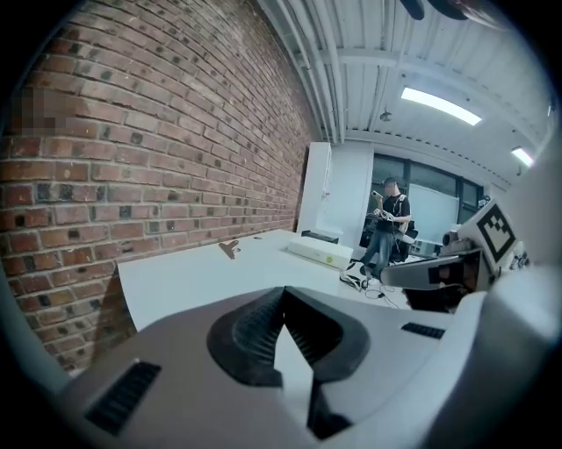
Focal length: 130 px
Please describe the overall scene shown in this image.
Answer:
The image shows an indoor room seen through a wide-angle lens, with dark gripper fingers in the foreground above a white table. A red brick wall rises on the left, and a white ceiling with beams and lights spans the upper right. In the background, a person in a dark top and a cap stands near windows.
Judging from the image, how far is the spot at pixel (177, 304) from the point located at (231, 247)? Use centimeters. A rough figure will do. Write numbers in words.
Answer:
Thirty-seven centimetres.
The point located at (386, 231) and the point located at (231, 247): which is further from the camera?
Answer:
The point located at (386, 231).
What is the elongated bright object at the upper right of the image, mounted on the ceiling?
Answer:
A ceiling light fixture.
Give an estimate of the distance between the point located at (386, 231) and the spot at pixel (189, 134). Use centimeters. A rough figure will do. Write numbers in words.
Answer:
Two hundred twenty-nine centimetres.
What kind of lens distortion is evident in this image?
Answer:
Strong fisheye distortion.
